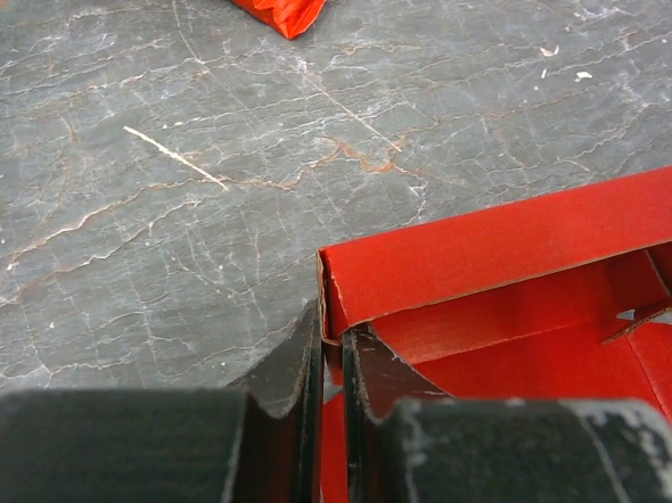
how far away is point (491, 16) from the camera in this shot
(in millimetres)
272 mm
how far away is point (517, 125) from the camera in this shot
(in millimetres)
237 mm
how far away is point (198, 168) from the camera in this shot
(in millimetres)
223 mm
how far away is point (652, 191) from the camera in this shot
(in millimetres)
122 mm
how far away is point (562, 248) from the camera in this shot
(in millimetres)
115 mm
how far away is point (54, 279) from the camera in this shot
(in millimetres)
197 mm
